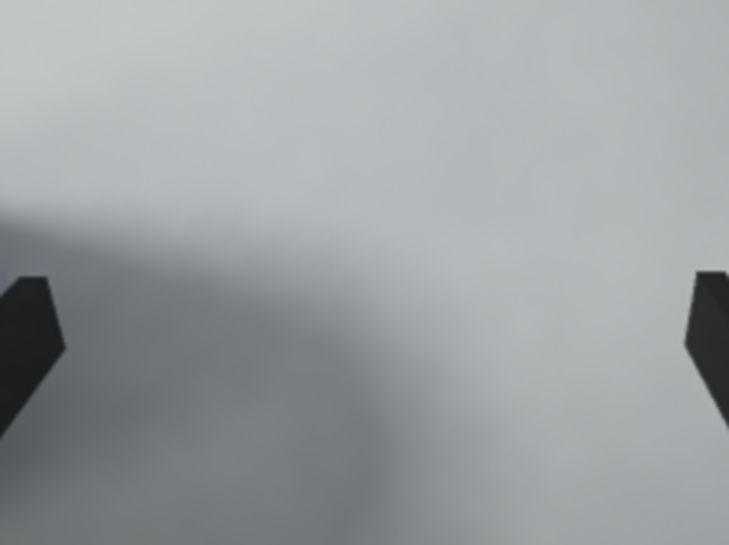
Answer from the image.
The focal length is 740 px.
The picture puts the surface at (684, 223) at a depth of 0.18m.
Along the camera's viewing axis, the surface at (668, 177) is 0.18m out.
The distance between the lens and the surface at (515, 42) is 0.19m.
The camera's distance to the surface at (553, 331) comes out to 0.16m.
The camera's distance to the surface at (80, 185) comes out to 0.16m.
